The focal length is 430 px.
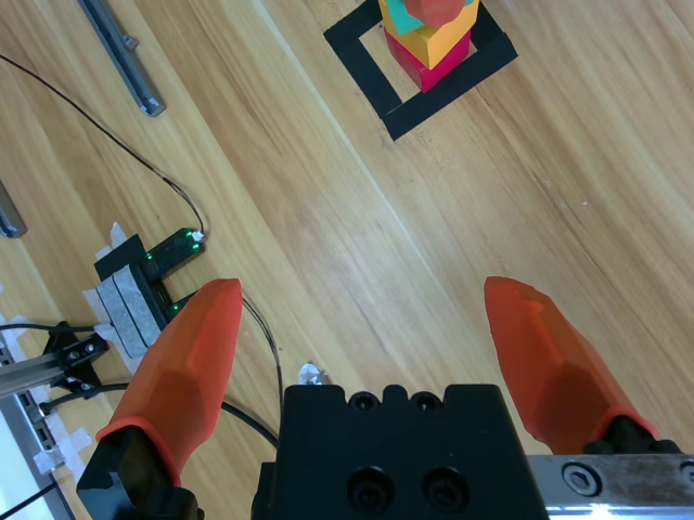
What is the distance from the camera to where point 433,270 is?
31.5 centimetres

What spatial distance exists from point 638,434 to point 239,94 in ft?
1.13

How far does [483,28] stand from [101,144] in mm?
332

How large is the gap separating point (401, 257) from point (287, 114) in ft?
0.47

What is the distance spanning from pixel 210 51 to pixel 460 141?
8.55 inches

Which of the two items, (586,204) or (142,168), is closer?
(586,204)

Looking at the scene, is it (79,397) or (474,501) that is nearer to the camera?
(474,501)

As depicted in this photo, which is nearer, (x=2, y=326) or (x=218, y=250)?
(x=218, y=250)

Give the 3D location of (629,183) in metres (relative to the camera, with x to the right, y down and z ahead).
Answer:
(0.189, -0.057, 0.280)

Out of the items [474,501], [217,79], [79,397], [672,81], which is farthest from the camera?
[79,397]

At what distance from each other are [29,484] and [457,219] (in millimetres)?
485

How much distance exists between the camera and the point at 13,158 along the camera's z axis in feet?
1.32

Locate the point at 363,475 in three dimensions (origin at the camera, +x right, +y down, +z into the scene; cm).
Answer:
(0.3, 3.3, 6.8)

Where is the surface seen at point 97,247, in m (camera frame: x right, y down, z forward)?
(-0.229, -0.020, 0.386)

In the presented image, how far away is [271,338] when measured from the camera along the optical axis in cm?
34.8

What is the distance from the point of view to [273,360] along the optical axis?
350mm

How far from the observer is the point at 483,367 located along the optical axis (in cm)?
31.0

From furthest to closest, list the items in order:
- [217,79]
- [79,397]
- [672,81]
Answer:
[79,397] > [217,79] > [672,81]

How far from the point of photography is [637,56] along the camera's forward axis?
275 mm

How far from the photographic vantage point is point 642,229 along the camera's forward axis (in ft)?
0.92

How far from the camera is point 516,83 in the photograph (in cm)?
29.4

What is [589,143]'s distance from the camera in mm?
285

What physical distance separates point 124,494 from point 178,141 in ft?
1.11
